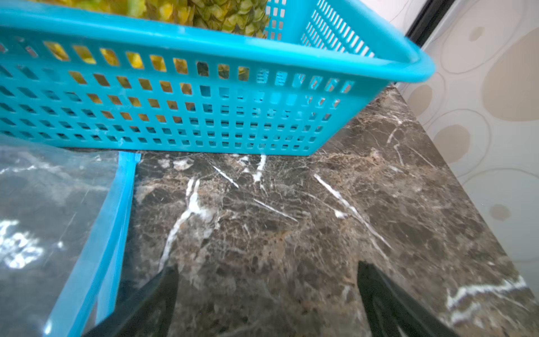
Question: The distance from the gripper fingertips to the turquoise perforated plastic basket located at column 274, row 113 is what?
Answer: 9.7 cm, roughly.

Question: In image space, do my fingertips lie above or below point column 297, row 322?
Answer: In the image, the fingertips are above point column 297, row 322.

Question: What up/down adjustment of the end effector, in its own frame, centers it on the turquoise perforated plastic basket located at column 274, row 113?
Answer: Move the gripper 6.0 cm up.

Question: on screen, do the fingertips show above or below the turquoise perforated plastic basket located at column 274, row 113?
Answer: In the photo, the fingertips are below the turquoise perforated plastic basket located at column 274, row 113.

